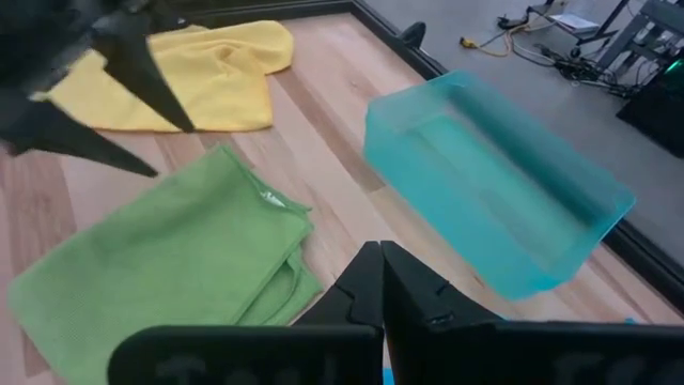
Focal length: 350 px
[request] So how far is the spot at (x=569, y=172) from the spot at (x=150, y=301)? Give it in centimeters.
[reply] 45.6
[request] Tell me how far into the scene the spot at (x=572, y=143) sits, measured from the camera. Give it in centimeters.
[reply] 203.4
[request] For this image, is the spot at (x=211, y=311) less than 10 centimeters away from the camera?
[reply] no
